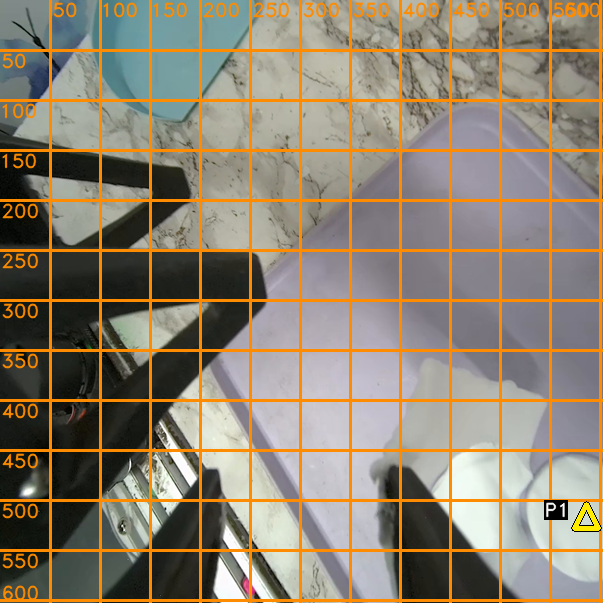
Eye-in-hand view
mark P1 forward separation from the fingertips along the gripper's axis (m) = 0.06
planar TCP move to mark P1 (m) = right: 0.17 / down: 0.11
